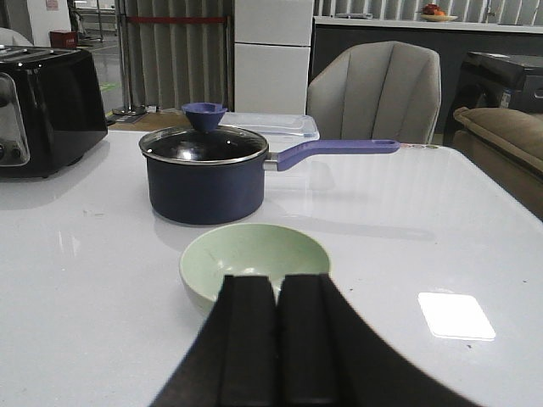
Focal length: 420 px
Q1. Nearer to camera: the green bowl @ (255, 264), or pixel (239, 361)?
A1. Pixel (239, 361) is in front.

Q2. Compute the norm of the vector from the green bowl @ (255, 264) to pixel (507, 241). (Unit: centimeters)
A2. 33.6 centimeters

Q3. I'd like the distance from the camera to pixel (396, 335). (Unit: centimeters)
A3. I'd estimate 37.5 centimeters.

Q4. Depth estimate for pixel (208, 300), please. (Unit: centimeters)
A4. 32.2 centimeters.

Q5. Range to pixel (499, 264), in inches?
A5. Roughly 19.2 inches from the viewpoint.

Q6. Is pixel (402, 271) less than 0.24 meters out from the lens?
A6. no

